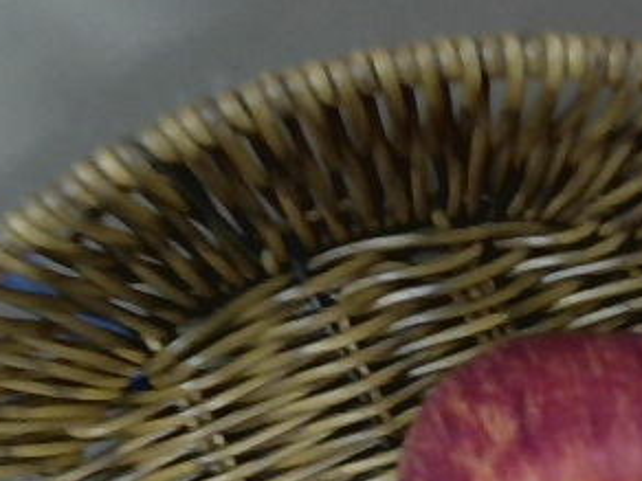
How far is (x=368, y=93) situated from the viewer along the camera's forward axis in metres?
0.169

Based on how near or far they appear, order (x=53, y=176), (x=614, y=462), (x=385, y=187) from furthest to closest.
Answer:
(x=53, y=176) > (x=385, y=187) > (x=614, y=462)

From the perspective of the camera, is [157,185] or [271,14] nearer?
[157,185]

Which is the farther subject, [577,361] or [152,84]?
[152,84]

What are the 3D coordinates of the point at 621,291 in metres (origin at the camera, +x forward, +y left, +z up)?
(0.206, -0.062, -0.010)

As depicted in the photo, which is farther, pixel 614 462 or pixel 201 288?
pixel 201 288

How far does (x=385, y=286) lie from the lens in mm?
208

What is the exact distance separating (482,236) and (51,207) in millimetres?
80

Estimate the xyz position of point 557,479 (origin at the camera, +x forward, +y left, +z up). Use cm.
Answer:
(16.6, -3.9, -4.0)

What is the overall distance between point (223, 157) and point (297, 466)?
78 millimetres

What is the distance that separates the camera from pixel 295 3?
0.203 metres

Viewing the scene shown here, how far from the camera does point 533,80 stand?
17.4 centimetres

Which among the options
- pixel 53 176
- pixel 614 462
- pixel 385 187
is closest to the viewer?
pixel 614 462

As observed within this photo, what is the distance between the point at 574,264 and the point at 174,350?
0.083 metres

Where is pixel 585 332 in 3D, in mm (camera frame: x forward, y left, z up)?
(191, -50, -18)

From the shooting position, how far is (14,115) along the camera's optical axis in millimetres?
211

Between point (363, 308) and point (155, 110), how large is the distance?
57 mm

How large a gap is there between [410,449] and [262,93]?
72 mm

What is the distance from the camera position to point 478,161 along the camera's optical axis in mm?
187

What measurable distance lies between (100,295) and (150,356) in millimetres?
21

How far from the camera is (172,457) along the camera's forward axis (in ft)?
0.719

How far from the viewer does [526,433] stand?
17.1cm

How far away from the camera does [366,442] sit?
21.9 centimetres
